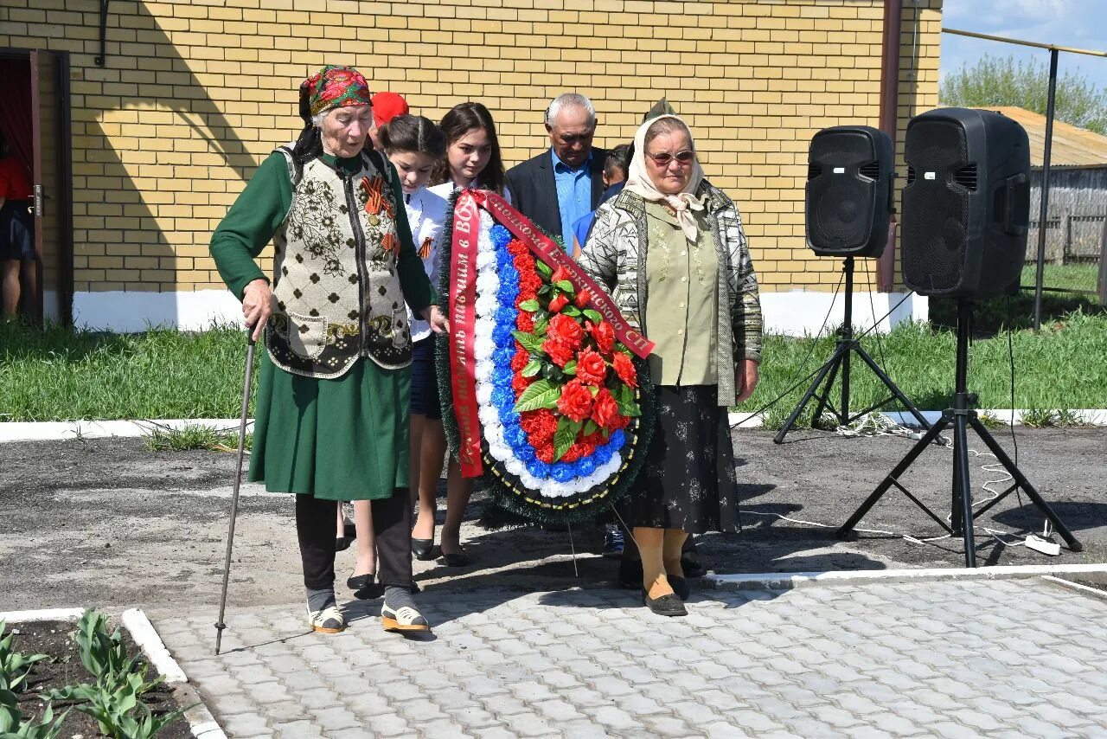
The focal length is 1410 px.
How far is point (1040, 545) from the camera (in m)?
6.637
